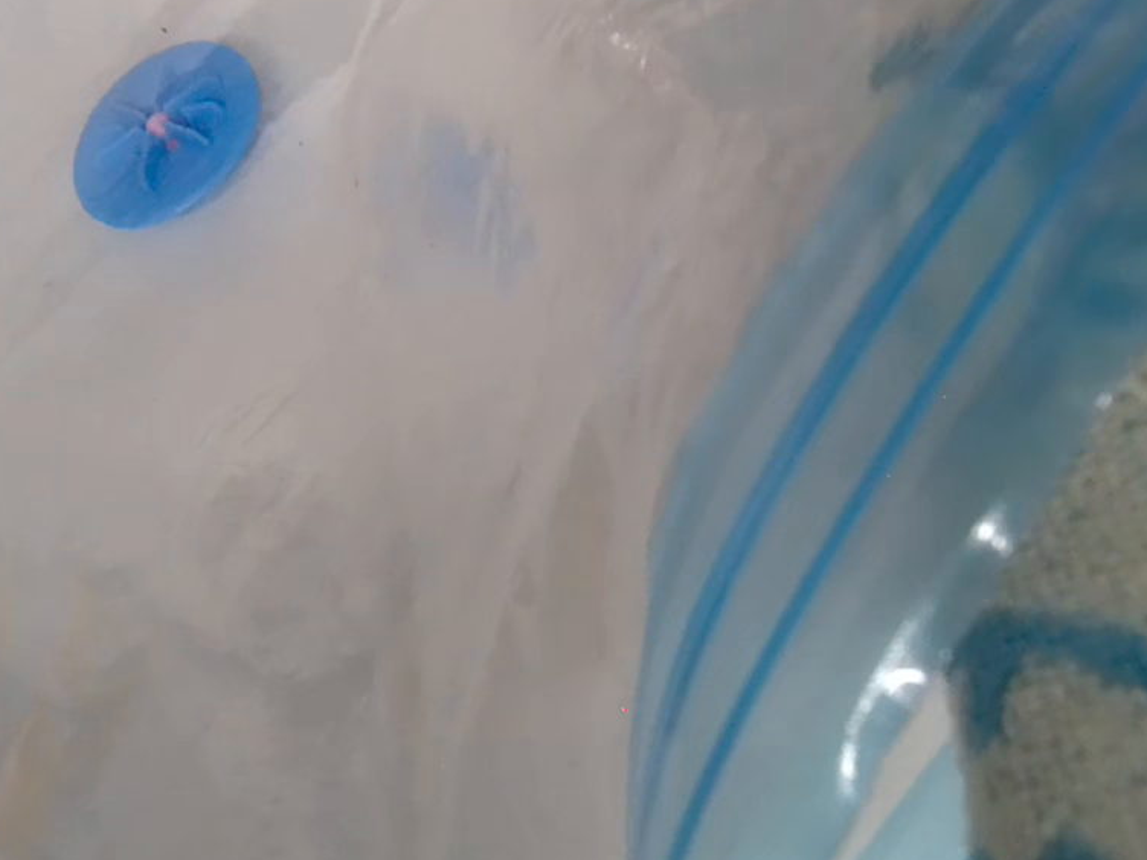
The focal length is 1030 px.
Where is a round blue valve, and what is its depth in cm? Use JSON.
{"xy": [168, 136], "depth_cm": 27.6}
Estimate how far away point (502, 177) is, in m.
0.255
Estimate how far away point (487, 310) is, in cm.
24.6
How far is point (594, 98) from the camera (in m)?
0.256
